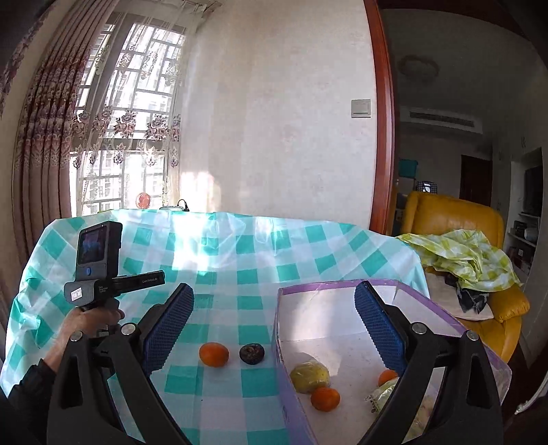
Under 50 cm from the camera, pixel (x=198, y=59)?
no

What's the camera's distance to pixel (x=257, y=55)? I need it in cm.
About 103.4 cm from the camera.

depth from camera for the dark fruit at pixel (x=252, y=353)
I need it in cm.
28.5 cm or so.

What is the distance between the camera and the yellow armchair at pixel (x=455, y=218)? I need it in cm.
Maybe 97.6 cm.

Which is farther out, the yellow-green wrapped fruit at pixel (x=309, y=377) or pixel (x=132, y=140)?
That's pixel (x=132, y=140).

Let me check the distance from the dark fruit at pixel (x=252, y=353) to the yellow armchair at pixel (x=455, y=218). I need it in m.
Around 1.388 m.

